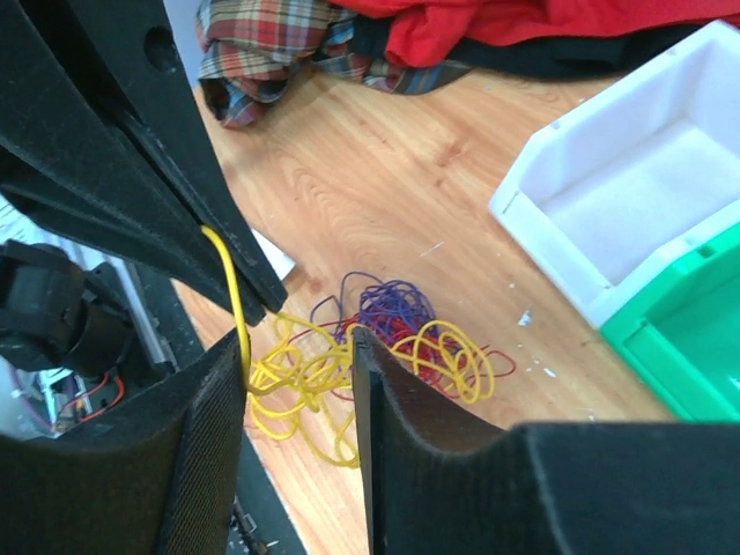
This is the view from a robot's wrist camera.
Say which is more distant from the camera: the point at (554,78) or the point at (189,96). -> The point at (554,78).
How far does the point at (613,348) lie from the point of view of this shot? No need to be exact. -> About 13 inches.
Along the camera's optical axis, how much farther is the point at (720,330) than the point at (115,437)? No need to be exact. -> About 11 inches.
Estimate depth: the point at (74,281). No need to be exact. -> About 15 inches.
Quick one: depth of the point at (35,36)? No need to be exact. -> About 3 inches.
Estimate, in the real 3D scene, the distance from the point at (115,437) to the point at (35,36). No need to be exact. -> About 3 inches.
